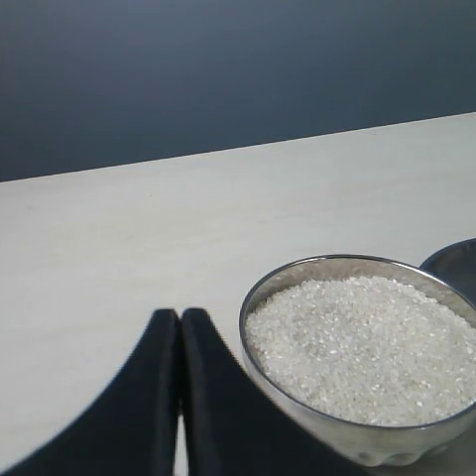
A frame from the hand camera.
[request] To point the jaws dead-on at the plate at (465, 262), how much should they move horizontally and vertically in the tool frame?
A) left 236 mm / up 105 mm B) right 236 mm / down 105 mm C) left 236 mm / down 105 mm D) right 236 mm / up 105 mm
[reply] B
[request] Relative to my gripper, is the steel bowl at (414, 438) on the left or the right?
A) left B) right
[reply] B
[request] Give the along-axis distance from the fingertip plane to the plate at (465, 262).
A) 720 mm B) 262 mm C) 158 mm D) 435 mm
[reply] B
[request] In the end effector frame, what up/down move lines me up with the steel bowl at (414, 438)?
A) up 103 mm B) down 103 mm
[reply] B
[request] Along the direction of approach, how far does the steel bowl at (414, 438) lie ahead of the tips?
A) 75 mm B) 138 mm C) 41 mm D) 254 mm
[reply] A
